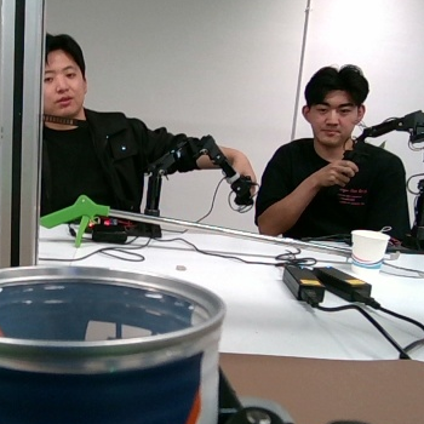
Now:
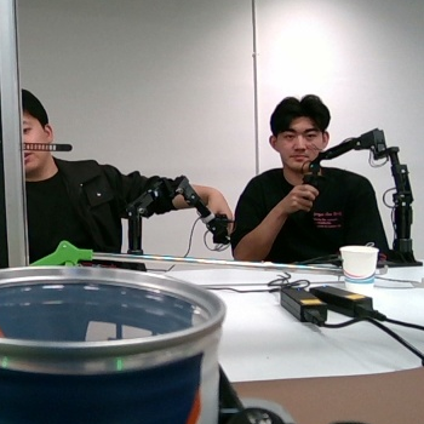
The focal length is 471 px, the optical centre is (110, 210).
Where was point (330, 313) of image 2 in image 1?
[327, 294]
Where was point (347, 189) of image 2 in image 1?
[377, 167]
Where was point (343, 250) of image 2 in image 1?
[355, 233]
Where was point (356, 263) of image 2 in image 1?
[365, 248]
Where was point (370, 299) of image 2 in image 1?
[369, 286]
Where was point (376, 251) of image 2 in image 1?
[387, 238]
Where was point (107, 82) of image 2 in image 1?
[148, 28]
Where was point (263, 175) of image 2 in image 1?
[293, 143]
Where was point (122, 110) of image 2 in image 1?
[161, 59]
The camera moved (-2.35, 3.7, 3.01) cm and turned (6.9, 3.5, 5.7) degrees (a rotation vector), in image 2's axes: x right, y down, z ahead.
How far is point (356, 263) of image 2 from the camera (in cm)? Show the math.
Same point in image 1: (365, 248)
Lens distortion: small
Corrected for the turn = (365, 248) rotated by (-6.9, -3.5, -5.7) degrees = (337, 280)
Parallax in x = 337 - 356 = -19 px
Pixels from centre = 337 - 110 = 227 px
Depth = (focal length * move right - pixels from centre * move ahead) / parallax = (471 * (-2.35) - 227 * 3.01) / (-19) = (-1106.85 - 683.27) / (-19) = -1790.12 / (-19) = 94.2 cm
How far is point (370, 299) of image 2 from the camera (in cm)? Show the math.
Same point in image 1: (369, 286)
Lens distortion: small
Corrected for the turn = (369, 286) rotated by (-6.9, -3.5, -5.7) degrees = (347, 317)
Parallax in x = 347 - 370 = -23 px
Pixels from centre = 347 - 110 = 237 px
Depth = (focal length * move right - pixels from centre * move ahead) / parallax = (471 * (-2.35) - 237 * 3.01) / (-23) = (-1106.85 - 713.37) / (-23) = -1820.22 / (-23) = 79.1 cm
